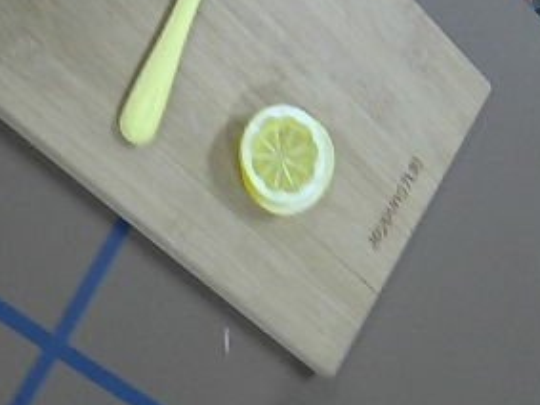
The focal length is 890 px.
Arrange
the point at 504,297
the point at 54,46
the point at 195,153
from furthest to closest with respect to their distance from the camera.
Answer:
the point at 504,297 > the point at 195,153 > the point at 54,46

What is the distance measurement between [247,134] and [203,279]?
9.0 cm

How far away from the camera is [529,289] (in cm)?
69.0

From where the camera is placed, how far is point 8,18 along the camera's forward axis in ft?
1.52

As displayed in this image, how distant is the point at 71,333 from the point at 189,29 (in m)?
0.19

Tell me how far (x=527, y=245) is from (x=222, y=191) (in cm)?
27.3

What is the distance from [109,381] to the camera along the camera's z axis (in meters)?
0.50

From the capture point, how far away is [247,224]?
54.1cm

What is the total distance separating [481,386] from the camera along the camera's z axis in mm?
661

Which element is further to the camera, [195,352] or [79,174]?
[195,352]

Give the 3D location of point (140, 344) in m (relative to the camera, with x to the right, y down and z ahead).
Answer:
(-0.076, 0.084, 0.515)

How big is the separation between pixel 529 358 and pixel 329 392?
184 mm

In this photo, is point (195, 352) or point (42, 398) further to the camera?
point (195, 352)

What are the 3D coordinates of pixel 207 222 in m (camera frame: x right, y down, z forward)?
(-0.037, 0.012, 0.526)

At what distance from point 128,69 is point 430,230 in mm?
254

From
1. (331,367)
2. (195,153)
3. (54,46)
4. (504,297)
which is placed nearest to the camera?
(54,46)

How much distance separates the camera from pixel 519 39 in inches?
27.15

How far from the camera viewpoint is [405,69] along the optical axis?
611 mm

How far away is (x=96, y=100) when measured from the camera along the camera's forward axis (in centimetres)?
48.8

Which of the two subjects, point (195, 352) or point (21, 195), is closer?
point (21, 195)

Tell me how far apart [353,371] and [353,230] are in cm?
9.6

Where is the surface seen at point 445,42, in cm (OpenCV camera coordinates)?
(11.9, -10.9, 63.1)

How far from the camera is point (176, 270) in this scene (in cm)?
52.9
